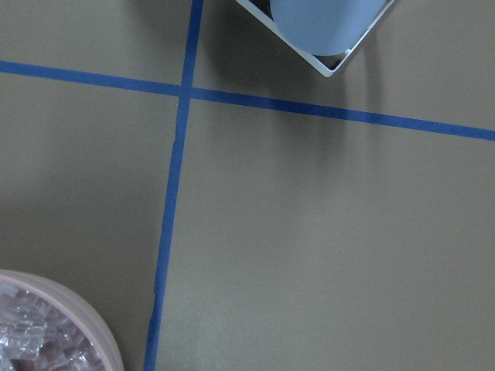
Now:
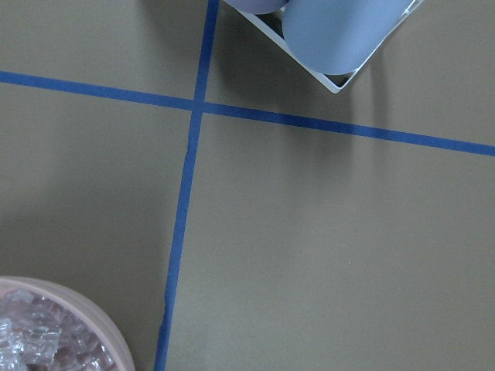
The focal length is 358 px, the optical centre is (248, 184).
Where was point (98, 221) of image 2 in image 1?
[84, 212]
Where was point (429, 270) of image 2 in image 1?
[426, 259]
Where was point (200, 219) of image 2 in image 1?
[190, 208]
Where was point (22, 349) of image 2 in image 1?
[6, 344]
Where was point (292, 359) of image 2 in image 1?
[286, 350]
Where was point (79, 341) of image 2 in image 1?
[65, 335]
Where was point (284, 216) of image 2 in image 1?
[276, 204]
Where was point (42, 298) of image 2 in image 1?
[26, 292]
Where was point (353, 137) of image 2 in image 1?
[347, 122]
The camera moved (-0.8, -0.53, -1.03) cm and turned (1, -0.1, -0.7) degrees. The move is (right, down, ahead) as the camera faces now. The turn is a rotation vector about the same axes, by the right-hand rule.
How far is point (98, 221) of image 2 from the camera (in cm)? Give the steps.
Match in image 1: (84, 212)
Lens distortion: small
With the camera's turn undone = (84, 212) rotated by (-1, 0.1, 0.7) degrees = (84, 216)
Disparity in x = 84 - 98 = -14 px
Pixels from centre = 84 - 248 = -164 px
Depth = (focal length * move right - pixels from centre * move ahead) / disparity = (358 * (-0.8) - (-164) * (-1.03)) / (-14) = (-286.4 - 168.92) / (-14) = -455.32 / (-14) = 32.5 cm
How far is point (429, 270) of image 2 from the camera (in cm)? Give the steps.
Match in image 1: (426, 259)
Lens distortion: small
With the camera's turn undone = (426, 259) rotated by (-1, 0.1, 0.7) degrees = (426, 268)
Disparity in x = 426 - 429 = -3 px, too small to triangulate
Depth by eye: about 34.9 cm
